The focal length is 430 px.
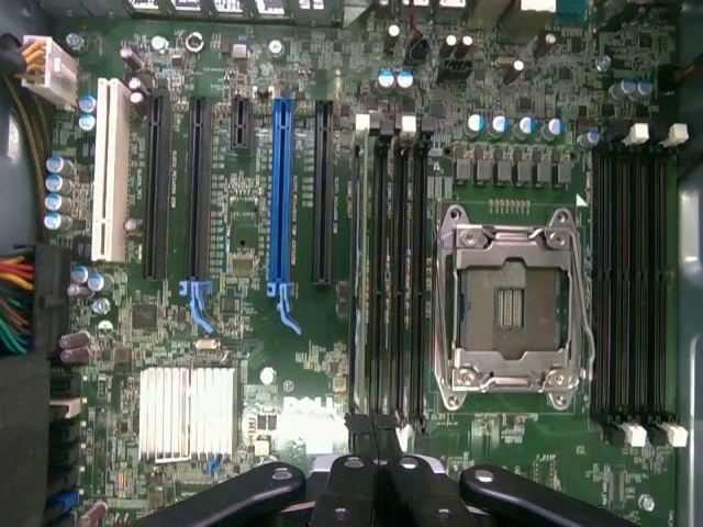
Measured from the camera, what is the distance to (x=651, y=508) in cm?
22.2

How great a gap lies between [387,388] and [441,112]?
144 millimetres

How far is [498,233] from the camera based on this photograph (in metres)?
0.218

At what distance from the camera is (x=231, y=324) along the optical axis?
0.216m

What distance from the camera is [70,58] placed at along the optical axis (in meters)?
0.209

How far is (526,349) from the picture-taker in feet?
0.718

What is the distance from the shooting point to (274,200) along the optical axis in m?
0.210

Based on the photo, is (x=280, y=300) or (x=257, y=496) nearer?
(x=257, y=496)

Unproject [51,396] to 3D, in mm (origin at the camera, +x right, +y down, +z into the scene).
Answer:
(-144, 62, 206)

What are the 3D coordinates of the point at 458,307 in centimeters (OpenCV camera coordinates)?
(5.4, 2.0, 21.8)

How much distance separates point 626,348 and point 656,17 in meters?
0.178

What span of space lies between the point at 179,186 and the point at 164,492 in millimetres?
153

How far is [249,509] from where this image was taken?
8.1cm

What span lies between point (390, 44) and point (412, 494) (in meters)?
0.207

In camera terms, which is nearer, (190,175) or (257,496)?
(257,496)

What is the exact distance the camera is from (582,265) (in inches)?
8.83

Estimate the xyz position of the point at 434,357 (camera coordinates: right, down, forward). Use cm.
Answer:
(4.2, 4.5, 21.8)

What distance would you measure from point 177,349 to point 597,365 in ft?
0.694

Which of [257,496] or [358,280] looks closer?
[257,496]

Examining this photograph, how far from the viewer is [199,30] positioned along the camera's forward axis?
8.62 inches

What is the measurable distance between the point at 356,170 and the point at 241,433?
5.66 inches
